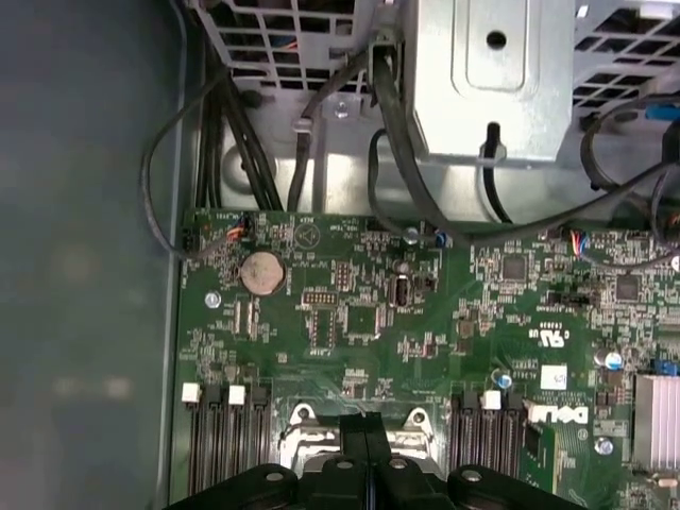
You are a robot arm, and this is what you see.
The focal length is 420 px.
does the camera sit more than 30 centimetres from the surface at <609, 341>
No.
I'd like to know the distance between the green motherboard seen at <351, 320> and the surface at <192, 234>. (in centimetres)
8.5 centimetres.
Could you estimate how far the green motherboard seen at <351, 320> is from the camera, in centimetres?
20.4 centimetres.
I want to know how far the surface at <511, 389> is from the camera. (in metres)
0.196 metres.
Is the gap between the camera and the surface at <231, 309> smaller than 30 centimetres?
Yes.
